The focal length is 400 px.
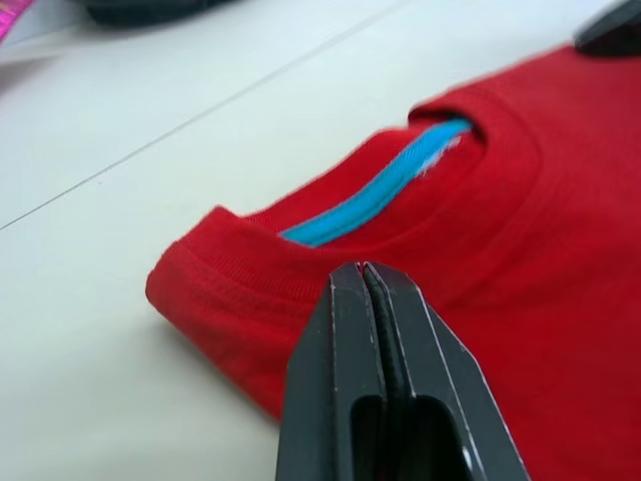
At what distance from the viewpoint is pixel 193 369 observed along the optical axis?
10.5 cm

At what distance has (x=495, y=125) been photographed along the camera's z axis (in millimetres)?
141

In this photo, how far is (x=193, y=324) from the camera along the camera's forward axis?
0.345ft

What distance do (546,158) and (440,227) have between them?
0.159 ft

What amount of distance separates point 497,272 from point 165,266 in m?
0.09

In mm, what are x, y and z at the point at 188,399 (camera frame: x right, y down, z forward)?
(-34, 41, 101)

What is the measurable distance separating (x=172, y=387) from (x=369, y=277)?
63 millimetres

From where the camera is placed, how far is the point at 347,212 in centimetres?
12.5

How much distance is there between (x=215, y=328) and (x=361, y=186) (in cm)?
6.5

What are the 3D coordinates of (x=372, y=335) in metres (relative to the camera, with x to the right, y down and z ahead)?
(0.009, 0.016, 0.065)

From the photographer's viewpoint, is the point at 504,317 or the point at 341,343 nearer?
the point at 341,343

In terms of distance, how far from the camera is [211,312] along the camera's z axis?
105mm

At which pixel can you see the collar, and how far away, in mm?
[381, 195], 126 mm

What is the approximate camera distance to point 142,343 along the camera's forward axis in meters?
0.12

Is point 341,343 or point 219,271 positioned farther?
point 219,271

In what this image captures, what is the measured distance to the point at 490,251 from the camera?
10.7cm

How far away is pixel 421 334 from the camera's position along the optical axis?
0.07 meters
